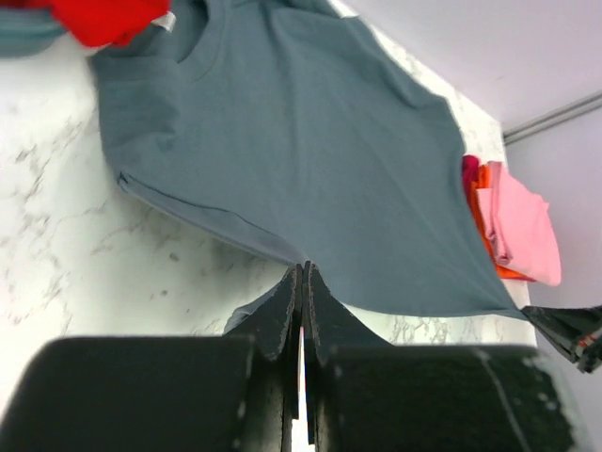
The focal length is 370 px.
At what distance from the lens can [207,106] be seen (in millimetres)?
401

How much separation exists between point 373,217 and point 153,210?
0.991ft

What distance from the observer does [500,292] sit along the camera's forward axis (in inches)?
23.87

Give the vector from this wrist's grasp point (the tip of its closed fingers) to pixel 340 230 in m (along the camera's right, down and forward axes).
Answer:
(0.047, -0.015, 0.332)

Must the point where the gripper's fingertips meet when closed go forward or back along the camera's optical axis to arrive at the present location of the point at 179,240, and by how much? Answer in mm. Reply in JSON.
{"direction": "forward", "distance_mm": 199}

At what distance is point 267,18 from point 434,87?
1.329 feet

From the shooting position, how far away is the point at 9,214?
27.4 centimetres

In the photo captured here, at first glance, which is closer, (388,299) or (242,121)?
(242,121)

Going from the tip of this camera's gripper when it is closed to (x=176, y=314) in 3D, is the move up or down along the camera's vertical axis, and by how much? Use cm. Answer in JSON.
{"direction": "down", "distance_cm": 5.9}

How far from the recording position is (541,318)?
1.685ft

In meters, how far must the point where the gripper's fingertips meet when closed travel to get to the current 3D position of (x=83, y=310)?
0.227

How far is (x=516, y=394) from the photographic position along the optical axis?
0.100 ft

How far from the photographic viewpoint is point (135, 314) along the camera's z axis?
31.0 cm

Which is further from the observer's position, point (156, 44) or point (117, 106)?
point (156, 44)

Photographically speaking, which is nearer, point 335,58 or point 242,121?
point 242,121

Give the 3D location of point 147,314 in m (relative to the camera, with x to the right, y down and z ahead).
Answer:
(-0.137, 0.075, 0.316)

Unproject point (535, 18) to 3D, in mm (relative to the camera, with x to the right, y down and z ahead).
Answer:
(404, -368, 641)

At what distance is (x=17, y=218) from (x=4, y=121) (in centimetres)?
7.9

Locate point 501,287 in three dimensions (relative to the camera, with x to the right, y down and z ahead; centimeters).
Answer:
(32.8, 10.1, 61.3)

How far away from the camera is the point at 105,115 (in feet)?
1.072

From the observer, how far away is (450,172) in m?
0.693

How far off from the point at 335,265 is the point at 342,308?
0.363 metres

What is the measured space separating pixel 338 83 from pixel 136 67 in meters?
0.306

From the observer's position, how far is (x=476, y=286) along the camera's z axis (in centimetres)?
58.8

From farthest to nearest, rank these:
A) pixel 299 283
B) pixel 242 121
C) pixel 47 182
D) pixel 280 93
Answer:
1. pixel 280 93
2. pixel 242 121
3. pixel 47 182
4. pixel 299 283

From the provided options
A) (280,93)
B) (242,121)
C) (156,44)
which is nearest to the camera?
(156,44)

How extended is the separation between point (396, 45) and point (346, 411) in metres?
0.775
